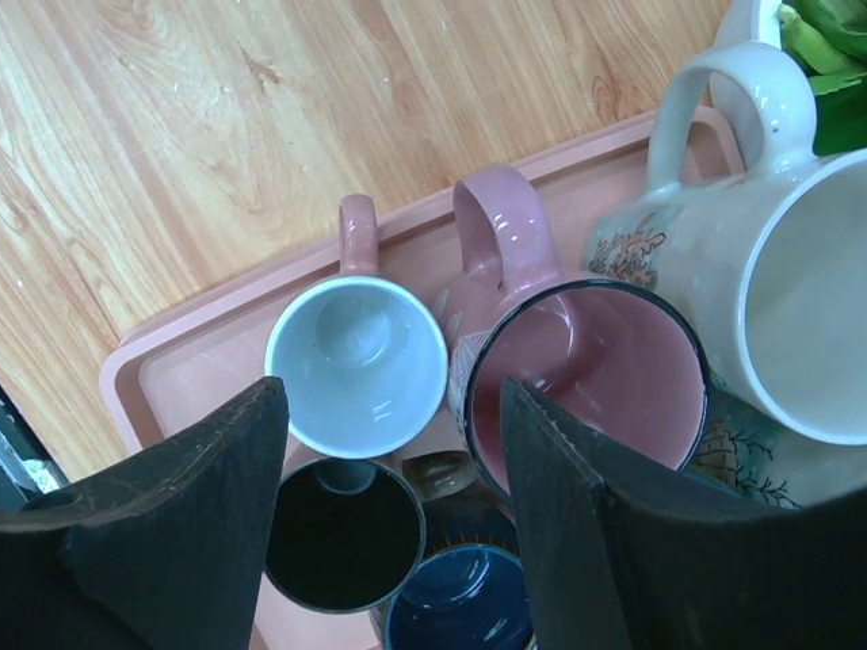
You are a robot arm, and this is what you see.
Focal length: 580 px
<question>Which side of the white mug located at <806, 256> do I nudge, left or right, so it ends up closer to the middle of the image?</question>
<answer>Right</answer>
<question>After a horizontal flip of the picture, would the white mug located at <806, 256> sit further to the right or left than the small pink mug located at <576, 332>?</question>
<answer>Left</answer>
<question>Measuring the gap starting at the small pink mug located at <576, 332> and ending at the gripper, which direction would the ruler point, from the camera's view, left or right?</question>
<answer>Left</answer>
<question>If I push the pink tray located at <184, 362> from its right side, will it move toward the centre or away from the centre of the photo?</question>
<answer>Away from the centre</answer>
